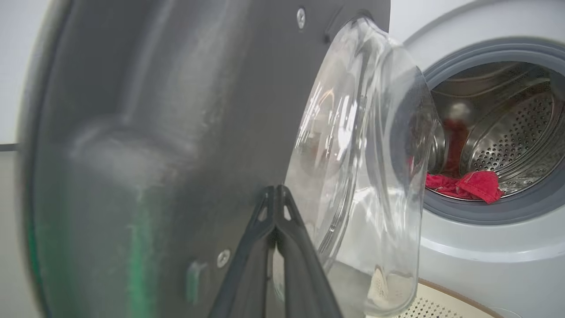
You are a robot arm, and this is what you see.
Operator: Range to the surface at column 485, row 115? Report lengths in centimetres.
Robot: around 61.9 cm
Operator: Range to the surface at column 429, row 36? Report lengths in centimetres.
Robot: around 36.2 cm
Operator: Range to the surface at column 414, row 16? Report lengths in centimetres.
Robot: around 34.8 cm
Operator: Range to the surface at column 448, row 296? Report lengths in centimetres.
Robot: around 48.2 cm
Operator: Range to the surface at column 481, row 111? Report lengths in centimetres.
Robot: around 61.8 cm
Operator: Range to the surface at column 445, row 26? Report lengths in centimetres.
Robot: around 34.7 cm
